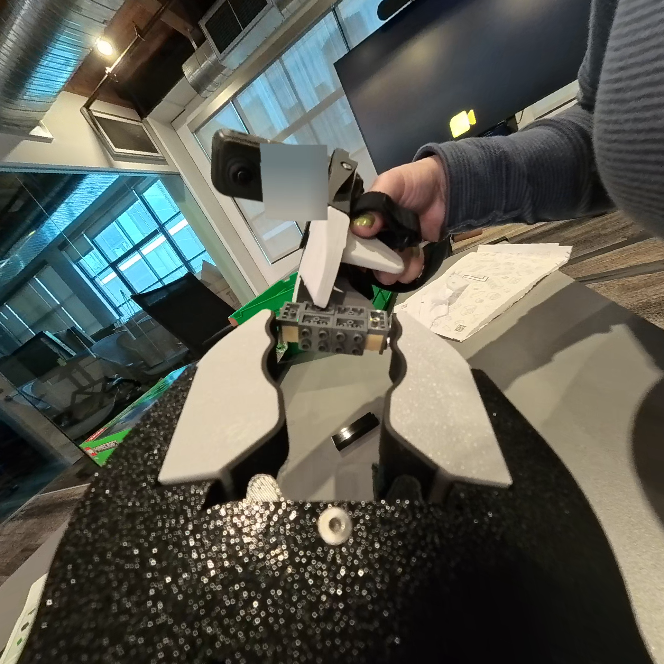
Give me the depth of the spot at pixel (x=60, y=395). Report lengths in m. Number only.
2.98
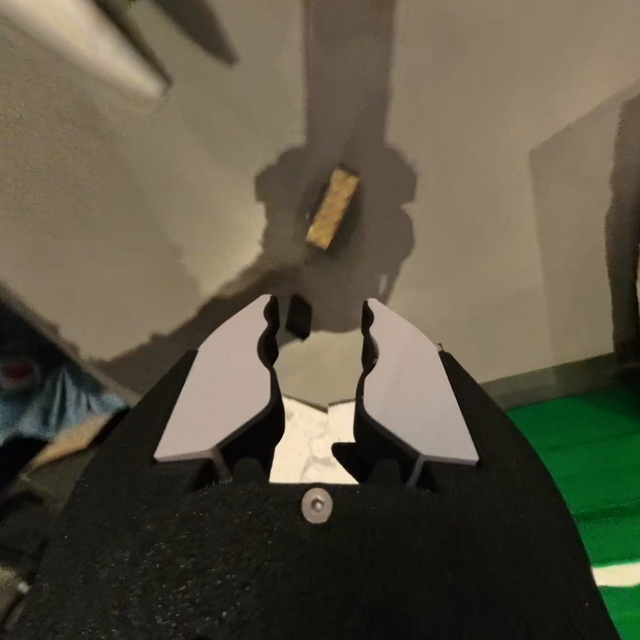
Give me the depth of the spot at pixel (x=547, y=109). Report lengths in m. Number only.
0.16
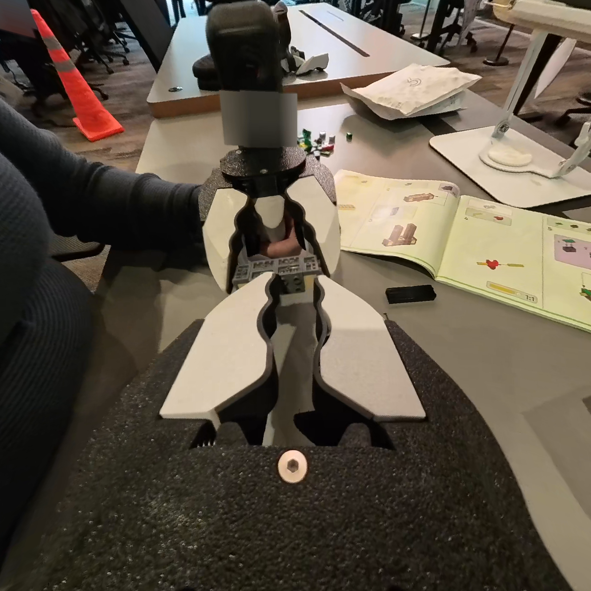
Give me the depth of the spot at pixel (x=66, y=115). Report lengths in m. Number only.
2.41
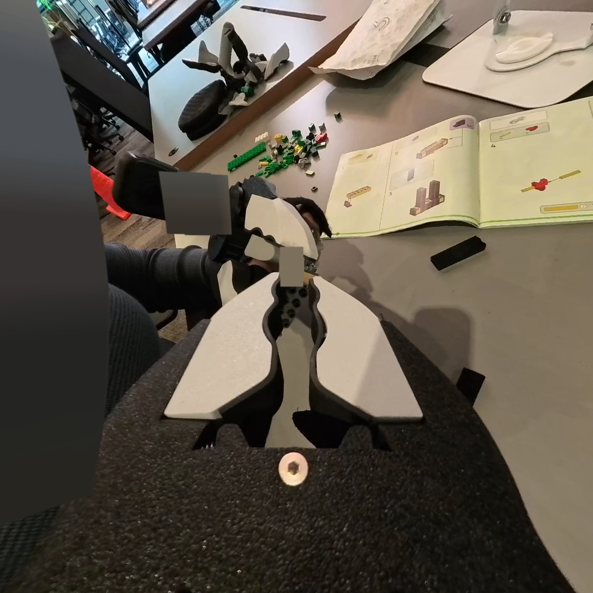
Give me the depth of the spot at pixel (x=359, y=416). Report lengths in m. Number only.
0.06
